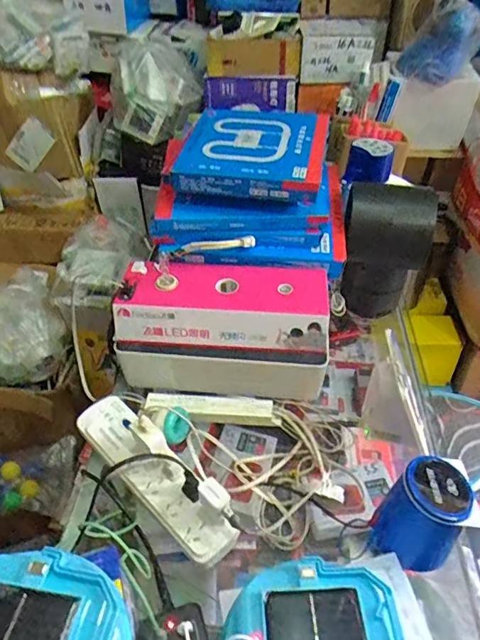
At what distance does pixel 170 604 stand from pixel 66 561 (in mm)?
157

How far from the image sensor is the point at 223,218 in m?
0.707

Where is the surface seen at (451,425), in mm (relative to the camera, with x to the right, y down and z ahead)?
(499, 248, 1131)

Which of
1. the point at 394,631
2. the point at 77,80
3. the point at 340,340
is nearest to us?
the point at 394,631

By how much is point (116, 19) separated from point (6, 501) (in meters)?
1.221

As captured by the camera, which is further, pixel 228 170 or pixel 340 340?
pixel 340 340

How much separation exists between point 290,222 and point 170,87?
63.7 centimetres

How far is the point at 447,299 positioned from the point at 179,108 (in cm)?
83.7

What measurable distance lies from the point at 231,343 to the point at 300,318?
0.103 meters

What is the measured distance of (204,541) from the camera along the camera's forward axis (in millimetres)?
551

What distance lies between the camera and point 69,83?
1198 mm

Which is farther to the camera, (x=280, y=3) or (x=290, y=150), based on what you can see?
(x=280, y=3)

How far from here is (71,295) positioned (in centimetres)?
108.5

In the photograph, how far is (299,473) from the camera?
25.27 inches

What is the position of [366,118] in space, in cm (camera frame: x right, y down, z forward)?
(26.3, -41.7, 99.5)

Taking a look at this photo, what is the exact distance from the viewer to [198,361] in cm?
68.7

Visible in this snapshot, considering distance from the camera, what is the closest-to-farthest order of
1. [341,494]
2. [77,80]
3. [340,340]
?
[341,494]
[340,340]
[77,80]

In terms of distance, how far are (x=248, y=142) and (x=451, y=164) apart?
2.042 ft

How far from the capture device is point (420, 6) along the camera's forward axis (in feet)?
3.437

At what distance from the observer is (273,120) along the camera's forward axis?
2.467ft

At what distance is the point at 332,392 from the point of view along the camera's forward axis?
1.004 m

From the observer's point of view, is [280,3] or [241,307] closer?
[241,307]

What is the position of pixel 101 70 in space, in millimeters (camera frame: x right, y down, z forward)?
(-374, -672, 1293)
